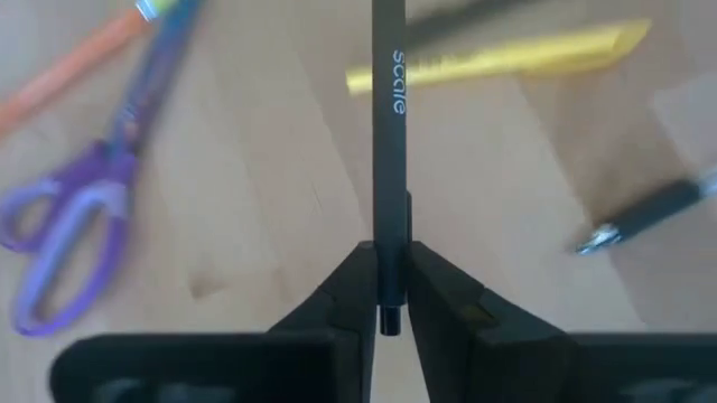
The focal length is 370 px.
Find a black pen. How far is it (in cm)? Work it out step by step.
Position in the image: (683, 191)
Edge pixels: (640, 201), (652, 225)
Size in the image = √((652 − 640)² + (225 − 201)²) = 27 px
Real size ≈ 1.1 cm
Distance from the camera = focal length × real size ÷ size in the image = 370 × 1.1 ÷ 27 = 15.1 cm
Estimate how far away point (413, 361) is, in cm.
16.4
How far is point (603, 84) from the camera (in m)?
0.173
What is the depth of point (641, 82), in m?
0.171
